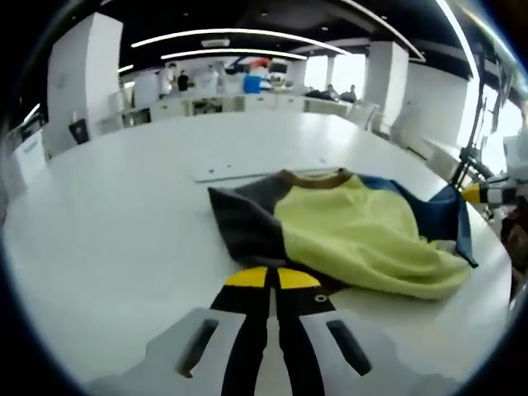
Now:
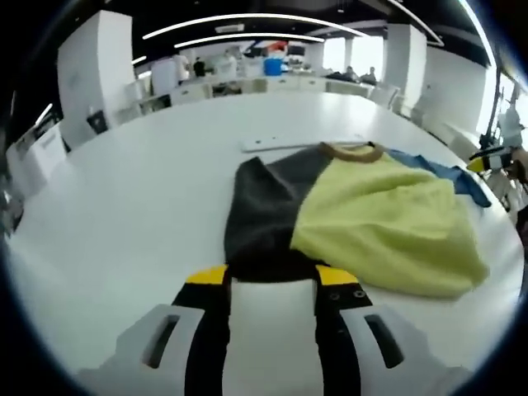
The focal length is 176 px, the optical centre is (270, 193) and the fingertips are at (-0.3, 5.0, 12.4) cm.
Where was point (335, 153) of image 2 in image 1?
[295, 181]
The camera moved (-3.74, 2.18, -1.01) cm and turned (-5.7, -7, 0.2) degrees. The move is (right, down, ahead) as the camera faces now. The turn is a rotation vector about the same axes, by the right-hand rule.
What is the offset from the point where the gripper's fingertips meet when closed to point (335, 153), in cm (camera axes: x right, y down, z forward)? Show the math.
Same point in image 1: (295, 181)
Lens distortion: too large to triangulate
Depth ≈ 26.8 cm
Right of the camera ≈ 10.6 cm
Down from the camera ≈ -6.5 cm
From the fingertips = (right, down, depth) − fingertips = (10.6, -6.5, 26.8) − (-0.3, 5.0, 12.4) = (10.9, -11.5, 14.4) cm
Would the fingertips close on that exact spot? no
